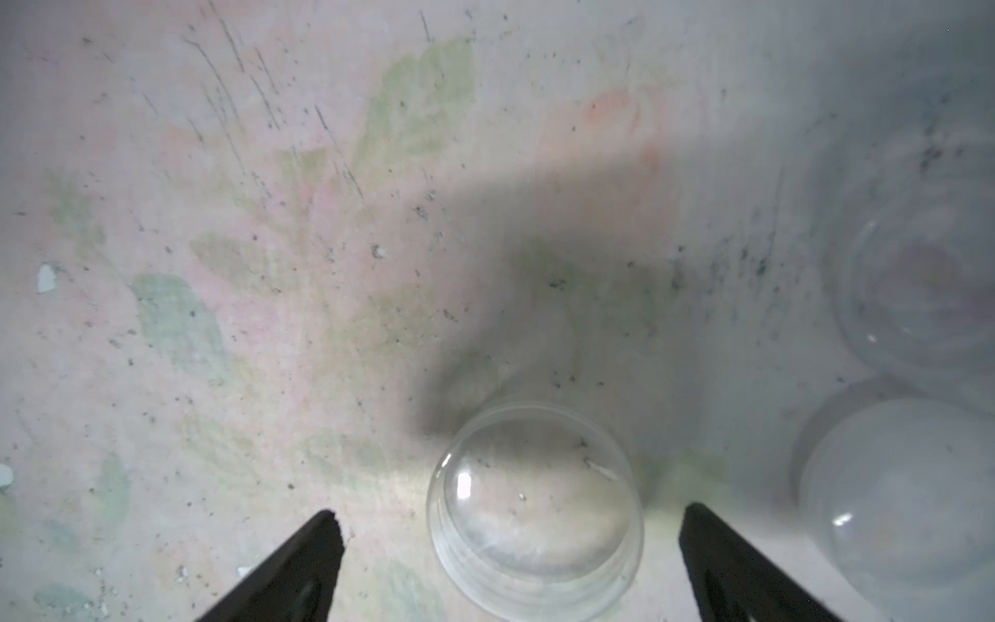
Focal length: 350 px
> For alignment with the whitish round lid at (895, 501), would you move the gripper left or right?
right
> Report the distance the whitish round lid at (895, 501) lies ahead of the fingertips along the gripper's heading. (Unit: millimetres)
around 7 millimeters
